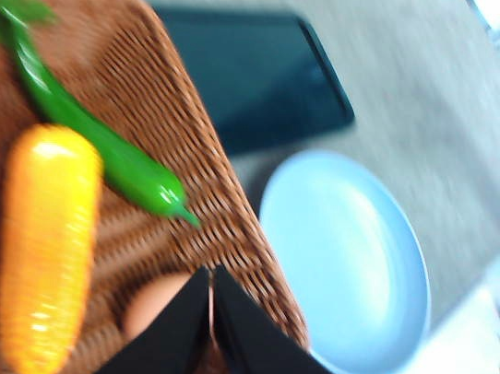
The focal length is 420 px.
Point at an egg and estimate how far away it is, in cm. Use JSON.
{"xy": [156, 295], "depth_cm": 24.7}
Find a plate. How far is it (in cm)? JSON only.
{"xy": [345, 244], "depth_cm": 40.8}
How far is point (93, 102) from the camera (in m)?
0.317
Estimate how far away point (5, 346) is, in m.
0.196
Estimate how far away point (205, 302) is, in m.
0.102
